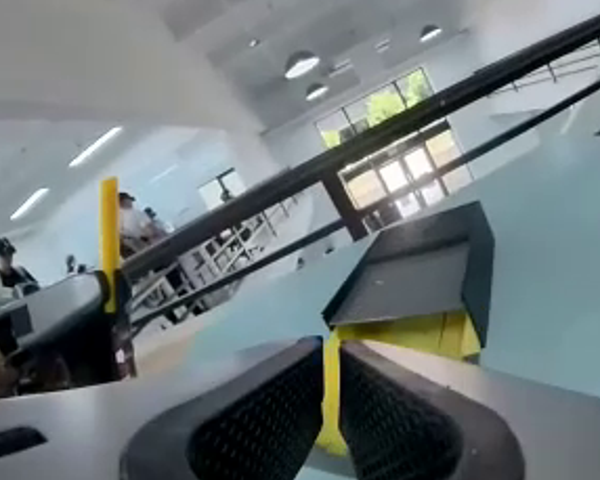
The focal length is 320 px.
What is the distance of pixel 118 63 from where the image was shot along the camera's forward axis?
2.54m

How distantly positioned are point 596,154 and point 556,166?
0.306 ft

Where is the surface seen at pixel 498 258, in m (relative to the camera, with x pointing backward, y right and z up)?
(-0.432, 0.298, -0.037)

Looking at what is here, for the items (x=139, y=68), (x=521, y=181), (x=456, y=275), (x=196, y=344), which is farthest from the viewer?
(x=139, y=68)

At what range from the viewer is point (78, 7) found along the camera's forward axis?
2080 millimetres

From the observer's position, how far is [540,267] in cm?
35.9

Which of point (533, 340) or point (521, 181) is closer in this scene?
point (533, 340)

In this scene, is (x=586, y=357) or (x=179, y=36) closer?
(x=586, y=357)

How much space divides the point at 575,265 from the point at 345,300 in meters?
0.32

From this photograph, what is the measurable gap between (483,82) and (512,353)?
883 mm

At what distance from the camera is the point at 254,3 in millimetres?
3653

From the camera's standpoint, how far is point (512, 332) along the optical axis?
0.30 m

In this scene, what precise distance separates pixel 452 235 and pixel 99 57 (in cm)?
313.0

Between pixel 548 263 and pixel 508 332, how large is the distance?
0.13 metres

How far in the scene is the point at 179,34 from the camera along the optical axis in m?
3.68

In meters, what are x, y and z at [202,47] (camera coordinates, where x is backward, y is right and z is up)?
(-4.194, -1.553, 2.861)

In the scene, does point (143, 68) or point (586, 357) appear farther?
point (143, 68)

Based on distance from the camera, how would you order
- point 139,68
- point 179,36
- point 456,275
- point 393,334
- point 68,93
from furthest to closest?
point 179,36 → point 139,68 → point 68,93 → point 393,334 → point 456,275

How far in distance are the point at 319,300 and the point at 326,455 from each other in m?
0.42

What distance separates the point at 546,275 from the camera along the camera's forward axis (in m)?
0.34

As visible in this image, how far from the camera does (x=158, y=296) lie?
262.7 centimetres

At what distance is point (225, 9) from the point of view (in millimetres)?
3579

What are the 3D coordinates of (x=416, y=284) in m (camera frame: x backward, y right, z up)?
(-0.400, 0.150, -0.060)
